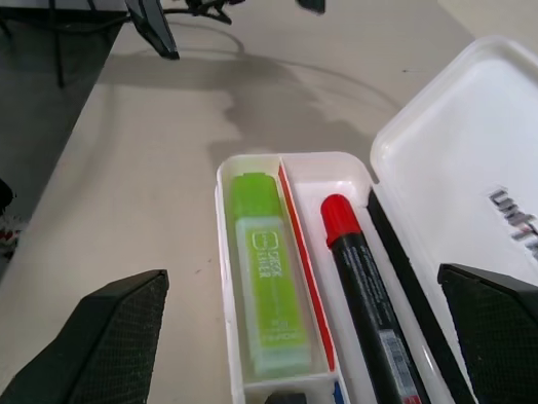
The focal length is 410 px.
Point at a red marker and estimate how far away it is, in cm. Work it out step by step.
Position in the image: (371, 314)
Endpoints: (356, 327), (394, 312)
Size in pixels = sqrt((394 - 356)**2 + (327 - 312)**2) = 41 px
Actual size ~ 1.8 cm
Depth = focal length * actual size / size in pixels = 410 * 1.8 / 41 = 18.0 cm
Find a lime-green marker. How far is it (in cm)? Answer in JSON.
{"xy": [271, 272], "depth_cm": 19.2}
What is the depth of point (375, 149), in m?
0.251
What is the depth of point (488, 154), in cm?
20.0
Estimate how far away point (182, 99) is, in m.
0.315
